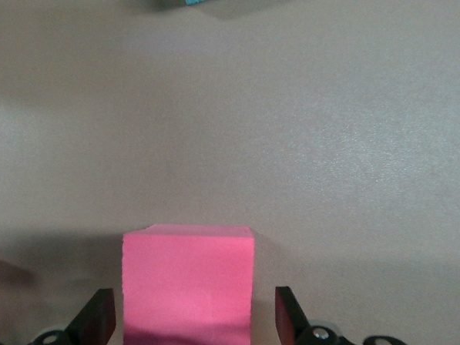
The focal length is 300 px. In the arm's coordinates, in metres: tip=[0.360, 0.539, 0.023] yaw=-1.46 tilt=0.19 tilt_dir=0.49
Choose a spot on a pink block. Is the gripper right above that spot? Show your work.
Pink block: at (188, 273)
Going straight down, the gripper lands at: (195, 294)
Gap right in the image: about 0.002 m
Gap up in the image: about 0.019 m
Image right, in the arm's axes = (cos(yaw), sin(yaw)) = (cos(-1.46), sin(-1.46)) = (0.111, -0.994)
Image up, in the arm's axes = (-sin(yaw), cos(yaw)) = (0.994, 0.111)
Move = gap right * image right + gap up * image up = 0.002 * (0.111, -0.994) + 0.019 * (0.994, 0.111) = (0.019, 0.000) m
Goal = tip + move = (0.360, 0.539) + (0.019, 0.000) = (0.379, 0.539) m
Length of the move = sqrt(0.019^2 + 0.000^2) = 0.019 m
Lined up (within 0.02 m)? 0.019 < 0.02, so yes
